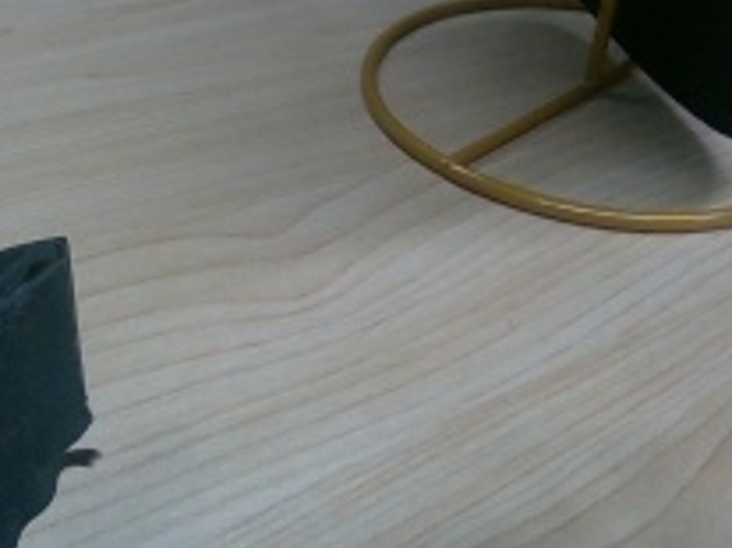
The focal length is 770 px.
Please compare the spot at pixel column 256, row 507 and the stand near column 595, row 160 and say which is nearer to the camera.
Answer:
It looks like the spot at pixel column 256, row 507 is nearer.
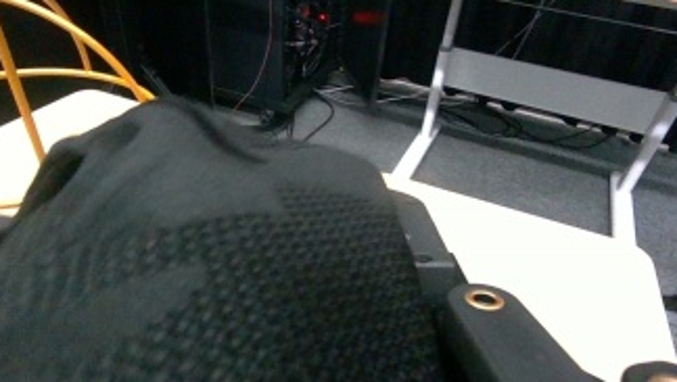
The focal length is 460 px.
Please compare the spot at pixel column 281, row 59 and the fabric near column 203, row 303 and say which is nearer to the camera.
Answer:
It looks like the fabric near column 203, row 303 is nearer.
